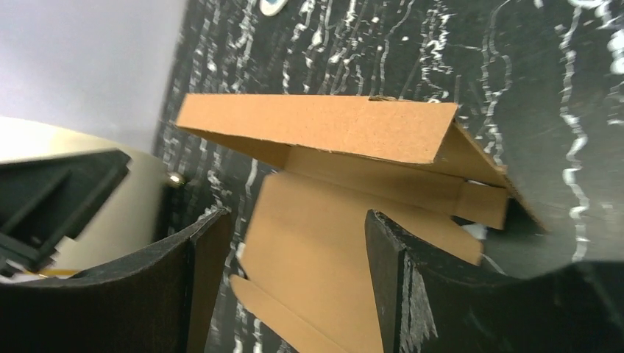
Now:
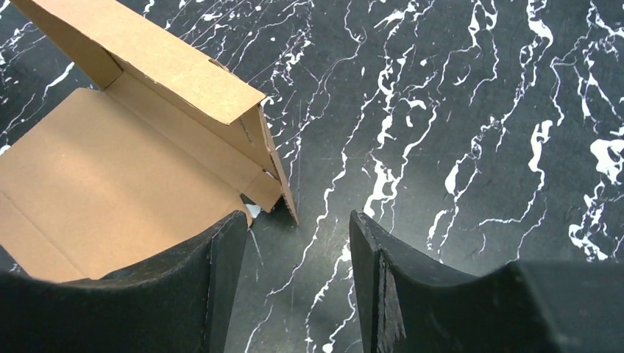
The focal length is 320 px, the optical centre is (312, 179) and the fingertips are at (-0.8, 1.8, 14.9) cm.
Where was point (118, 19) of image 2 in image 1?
[273, 109]
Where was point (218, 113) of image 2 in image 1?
[413, 154]
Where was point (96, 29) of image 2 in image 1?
[262, 128]
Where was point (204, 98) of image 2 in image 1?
[387, 143]
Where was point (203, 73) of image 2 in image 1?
[371, 116]
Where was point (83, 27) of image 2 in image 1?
[252, 133]
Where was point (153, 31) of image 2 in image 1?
[304, 102]
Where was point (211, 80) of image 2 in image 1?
[384, 120]
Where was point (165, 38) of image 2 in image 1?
[318, 102]
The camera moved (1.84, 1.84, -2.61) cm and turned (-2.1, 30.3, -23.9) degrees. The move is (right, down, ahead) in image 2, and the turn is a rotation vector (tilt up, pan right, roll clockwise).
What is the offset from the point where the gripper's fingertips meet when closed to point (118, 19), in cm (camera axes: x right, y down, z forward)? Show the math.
Match in image 1: (273, 109)
Lens distortion: small
With the camera's turn undone = (273, 109) rotated by (2.1, -30.3, 23.9) degrees = (120, 28)
Parallax in y = 28 - 19 = 9 px, too small to triangulate
Depth ≈ 17.2 cm
Right of the camera ≈ -10.6 cm
Down from the camera ≈ -8.7 cm
From the fingertips = (right, down, depth) - fingertips = (-10.6, -8.7, 17.2) - (-0.8, 1.8, 14.9) = (-9.8, -10.5, 2.3) cm
Would closing now pinch that exact spot? no
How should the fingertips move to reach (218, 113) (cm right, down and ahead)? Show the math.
Match in image 1: (413, 154)
Lens distortion: small
With the camera's turn undone = (413, 154) rotated by (2.1, -30.3, 23.9) degrees = (248, 150)
Parallax in y = 150 - 113 = 37 px
Pixels from centre = 150 - 179 = -29 px
Depth = (focal length × move down - pixels from centre × move ahead) / parallax = (320 × 1.84 - (-29) × (-2.61)) / 37 = (588.8 - 75.69) / 37 = 513.11 / 37 = 13.9 cm
Right of the camera = (x - centre x) × depth / focal length = (218 - 312) × 13.9 / 320 = -4.1 cm
Down from the camera = (y - centre y) × depth / focal length = (113 - 179) × 13.9 / 320 = -2.9 cm
From the fingertips = (right, down, depth) - fingertips = (-4.1, -2.9, 13.9) - (-0.8, 1.8, 14.9) = (-3.3, -4.7, -1.0) cm
Would closing now pinch that exact spot? no
